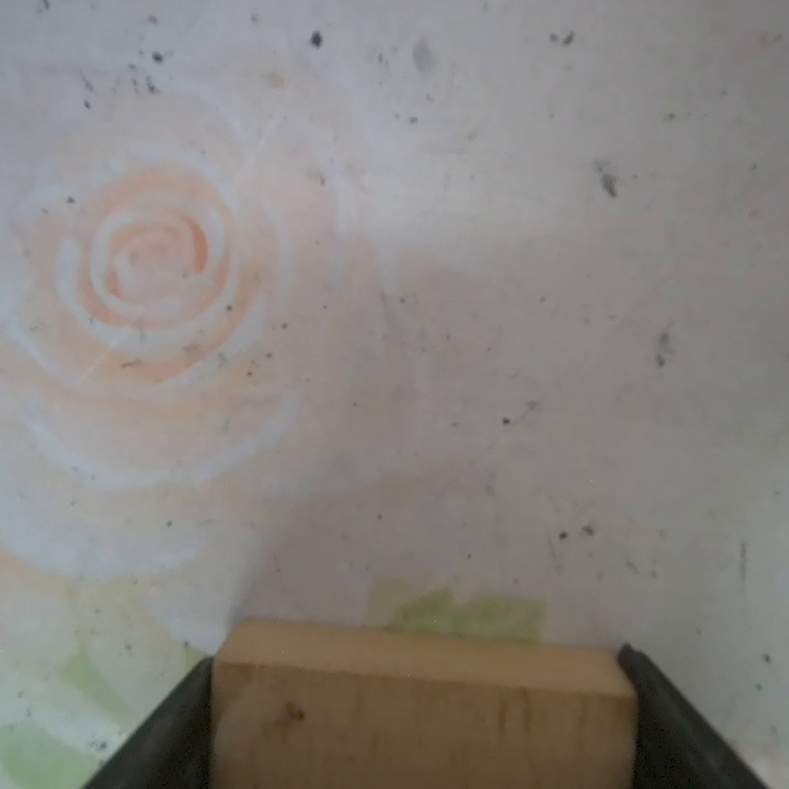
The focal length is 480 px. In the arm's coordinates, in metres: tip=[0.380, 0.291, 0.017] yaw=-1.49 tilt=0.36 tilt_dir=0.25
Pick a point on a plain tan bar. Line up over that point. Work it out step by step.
Plain tan bar: at (421, 721)
Where the gripper would land: (414, 686)
Offset right in the image ~ 0.002 m
Offset up in the image ~ 0.001 m
Image right, in the arm's axes = (cos(yaw), sin(yaw)) = (cos(-1.49), sin(-1.49)) = (0.081, -0.997)
Image up, in the arm's axes = (-sin(yaw), cos(yaw)) = (0.997, 0.081)
Move = offset right * image right + offset up * image up = 0.002 * (0.081, -0.997) + 0.001 * (0.997, 0.081) = (0.001, -0.002) m
New position = tip + move = (0.380, 0.291) + (0.001, -0.002) = (0.381, 0.289) m
Length of the move = sqrt(0.001**2 + (-0.002)**2) = 0.002 m
Lined up before the move (within 0.02 m)? 0.002 < 0.02, so yes
